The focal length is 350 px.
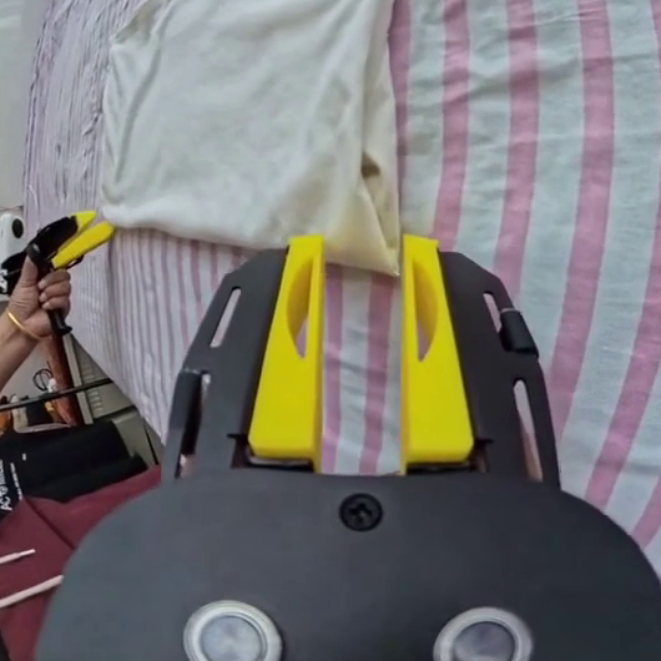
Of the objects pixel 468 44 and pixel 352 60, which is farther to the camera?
pixel 352 60

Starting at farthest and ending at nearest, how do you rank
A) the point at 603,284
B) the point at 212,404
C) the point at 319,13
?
the point at 319,13
the point at 603,284
the point at 212,404

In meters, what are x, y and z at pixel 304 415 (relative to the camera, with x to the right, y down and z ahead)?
(-0.005, 0.017, 0.071)

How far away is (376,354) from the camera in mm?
206

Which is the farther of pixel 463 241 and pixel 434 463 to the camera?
pixel 463 241

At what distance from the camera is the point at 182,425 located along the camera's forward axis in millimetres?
72

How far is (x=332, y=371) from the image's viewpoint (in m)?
0.231

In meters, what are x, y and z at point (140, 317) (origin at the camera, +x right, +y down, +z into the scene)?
(-0.250, -0.007, 0.430)

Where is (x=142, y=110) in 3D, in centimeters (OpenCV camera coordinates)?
(-23.3, -24.4, 32.7)

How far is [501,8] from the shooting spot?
99mm

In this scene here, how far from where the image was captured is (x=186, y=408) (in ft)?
0.245

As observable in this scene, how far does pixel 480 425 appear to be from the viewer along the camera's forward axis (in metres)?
0.066

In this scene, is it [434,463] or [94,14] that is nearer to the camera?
[434,463]

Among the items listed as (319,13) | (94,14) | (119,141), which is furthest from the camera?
(94,14)

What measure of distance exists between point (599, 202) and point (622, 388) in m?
0.081

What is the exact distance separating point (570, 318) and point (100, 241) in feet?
1.751

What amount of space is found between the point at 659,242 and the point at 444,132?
0.358 feet

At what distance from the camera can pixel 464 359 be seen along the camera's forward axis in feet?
0.252

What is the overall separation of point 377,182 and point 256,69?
15.1 centimetres

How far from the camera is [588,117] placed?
0.097 metres

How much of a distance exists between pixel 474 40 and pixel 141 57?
419 mm

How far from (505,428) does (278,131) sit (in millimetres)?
207

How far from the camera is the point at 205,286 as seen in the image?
0.971 ft
